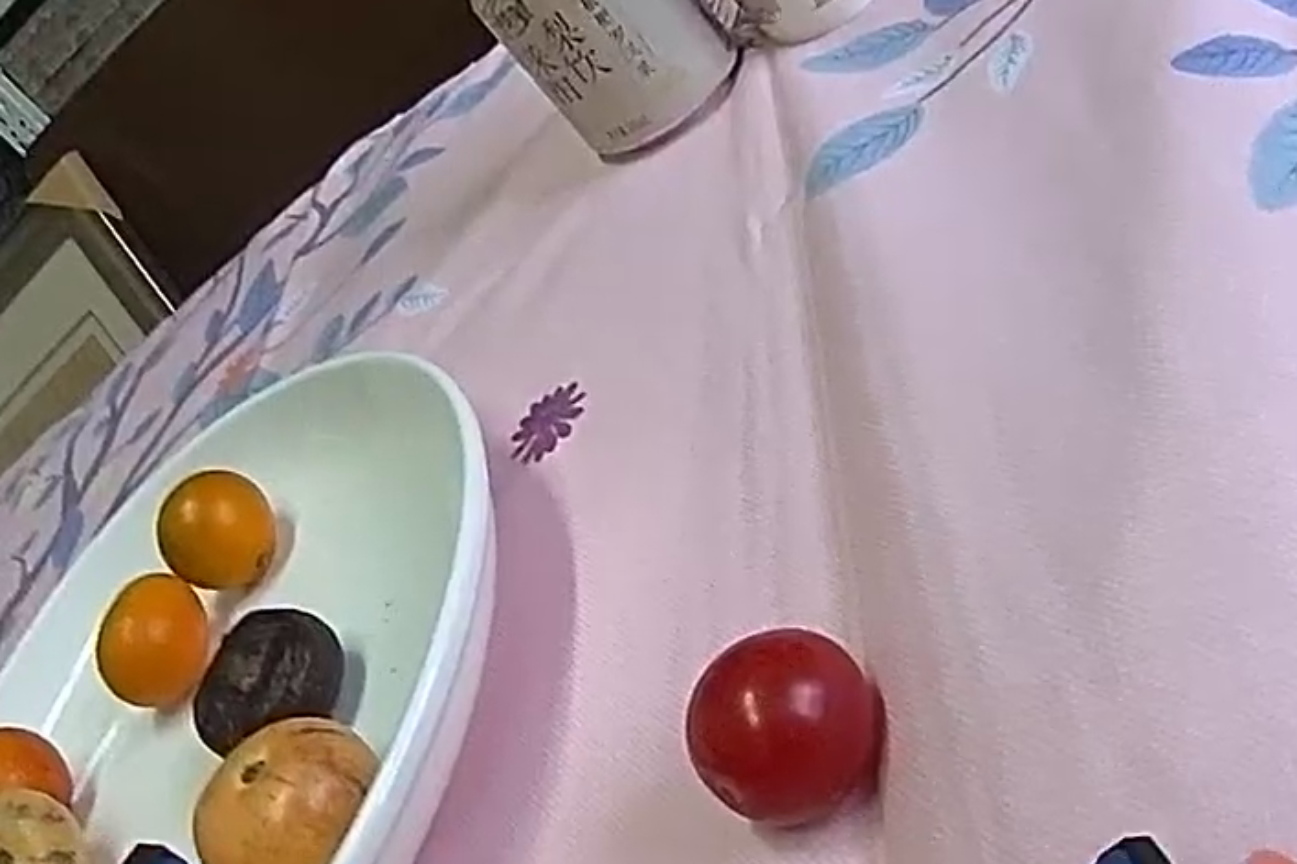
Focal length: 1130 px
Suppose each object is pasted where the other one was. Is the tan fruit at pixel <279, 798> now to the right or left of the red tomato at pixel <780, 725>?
Right
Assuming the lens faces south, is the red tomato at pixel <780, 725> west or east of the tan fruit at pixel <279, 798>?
West
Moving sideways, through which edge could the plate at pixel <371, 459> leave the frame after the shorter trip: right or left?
Left
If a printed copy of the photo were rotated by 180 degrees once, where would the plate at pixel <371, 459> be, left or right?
Right
